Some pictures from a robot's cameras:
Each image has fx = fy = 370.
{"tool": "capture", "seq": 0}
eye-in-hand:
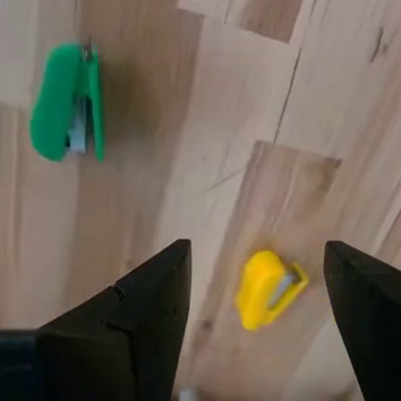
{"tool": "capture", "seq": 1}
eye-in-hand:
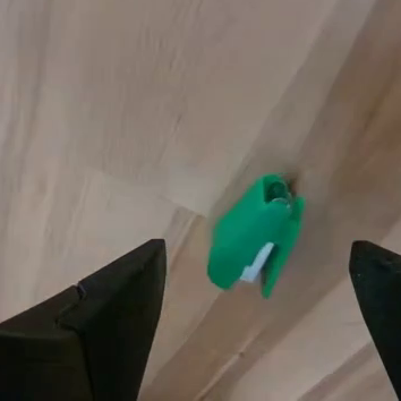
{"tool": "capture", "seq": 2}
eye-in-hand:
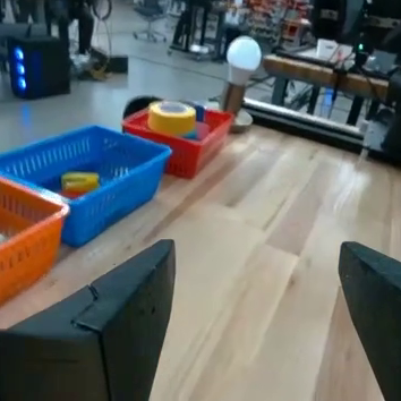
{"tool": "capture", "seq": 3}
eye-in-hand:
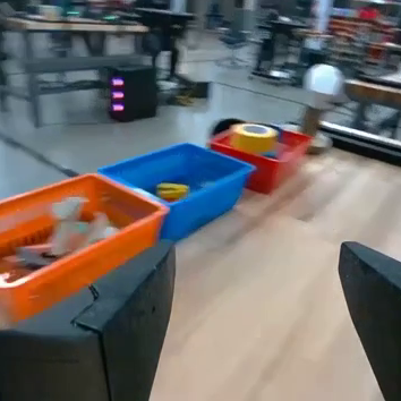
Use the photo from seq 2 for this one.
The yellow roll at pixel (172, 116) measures 5.9 cm across.
